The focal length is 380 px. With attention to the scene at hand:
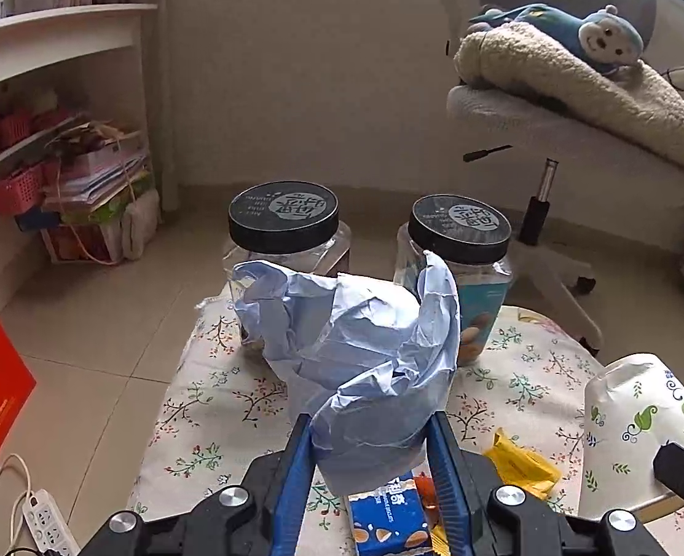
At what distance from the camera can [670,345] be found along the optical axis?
0.801 meters

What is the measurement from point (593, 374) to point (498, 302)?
0.680 ft

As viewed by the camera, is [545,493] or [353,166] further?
[353,166]

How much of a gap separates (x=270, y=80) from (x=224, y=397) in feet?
3.291

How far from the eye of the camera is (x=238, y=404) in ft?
1.088

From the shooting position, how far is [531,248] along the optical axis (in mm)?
822

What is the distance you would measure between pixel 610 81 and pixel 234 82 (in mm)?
999

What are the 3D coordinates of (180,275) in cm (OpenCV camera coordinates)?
(-43.3, -1.6, 95.5)

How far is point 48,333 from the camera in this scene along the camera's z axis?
764mm

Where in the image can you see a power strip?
(48,531)

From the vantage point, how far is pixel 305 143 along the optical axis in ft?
3.775

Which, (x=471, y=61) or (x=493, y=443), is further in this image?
(x=471, y=61)

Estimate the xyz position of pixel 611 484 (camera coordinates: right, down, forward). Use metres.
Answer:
(0.126, 0.093, 0.124)

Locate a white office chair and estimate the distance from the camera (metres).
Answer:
(552, 122), 0.476 metres

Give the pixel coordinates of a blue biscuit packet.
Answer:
(389, 525)

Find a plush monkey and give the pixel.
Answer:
(577,33)

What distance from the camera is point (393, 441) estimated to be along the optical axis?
0.378 ft

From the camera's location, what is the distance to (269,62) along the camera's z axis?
999 mm

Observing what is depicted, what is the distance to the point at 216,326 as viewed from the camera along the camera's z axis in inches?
16.46

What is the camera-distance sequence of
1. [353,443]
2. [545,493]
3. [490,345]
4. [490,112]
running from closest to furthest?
1. [353,443]
2. [545,493]
3. [490,345]
4. [490,112]

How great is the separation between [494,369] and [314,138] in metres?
0.970

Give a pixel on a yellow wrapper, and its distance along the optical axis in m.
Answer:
[525,464], 0.265 m
